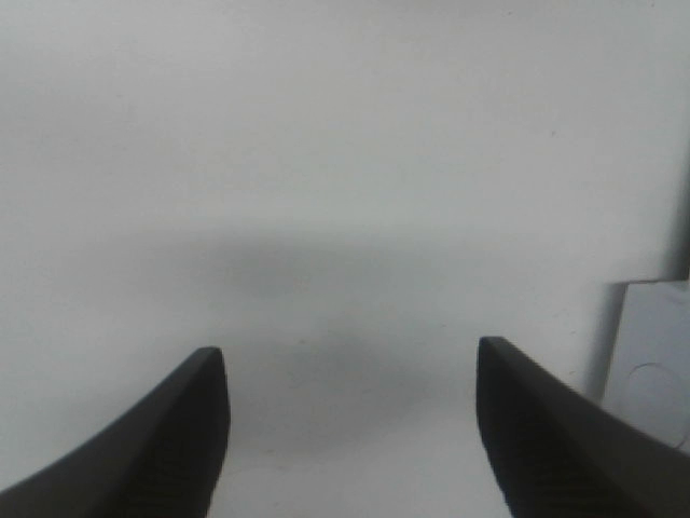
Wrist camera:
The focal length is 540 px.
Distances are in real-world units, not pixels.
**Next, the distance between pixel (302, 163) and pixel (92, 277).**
~0.09 m.

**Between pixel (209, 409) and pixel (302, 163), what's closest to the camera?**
Pixel (209, 409).

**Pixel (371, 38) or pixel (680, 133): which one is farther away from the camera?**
Pixel (680, 133).

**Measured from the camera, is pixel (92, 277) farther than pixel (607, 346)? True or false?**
False.

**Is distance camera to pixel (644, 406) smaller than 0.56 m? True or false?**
True.

